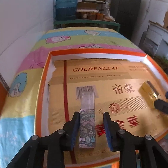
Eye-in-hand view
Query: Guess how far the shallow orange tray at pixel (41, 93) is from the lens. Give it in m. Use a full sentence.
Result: The shallow orange tray at pixel (41, 93) appears at a camera distance of 0.131 metres.
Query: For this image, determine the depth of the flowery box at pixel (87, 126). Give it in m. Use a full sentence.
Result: The range from the camera to the flowery box at pixel (87, 126) is 0.100 metres.
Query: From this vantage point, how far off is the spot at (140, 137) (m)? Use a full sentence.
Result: The spot at (140, 137) sits 0.061 metres from the camera.
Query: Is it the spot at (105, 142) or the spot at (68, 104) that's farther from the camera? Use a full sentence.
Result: When the spot at (105, 142) and the spot at (68, 104) are compared by camera distance, the farther is the spot at (68, 104).
